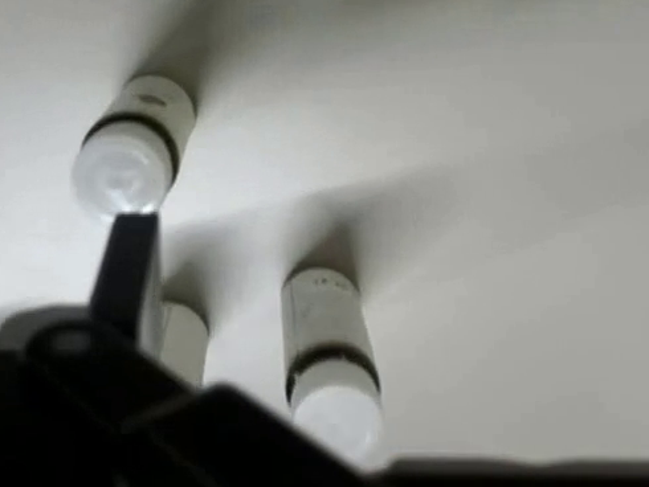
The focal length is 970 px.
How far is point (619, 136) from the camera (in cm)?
29.1
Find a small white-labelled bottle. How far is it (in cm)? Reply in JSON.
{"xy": [129, 155], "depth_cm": 21.5}
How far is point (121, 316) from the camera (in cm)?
12.5
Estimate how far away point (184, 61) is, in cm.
28.7
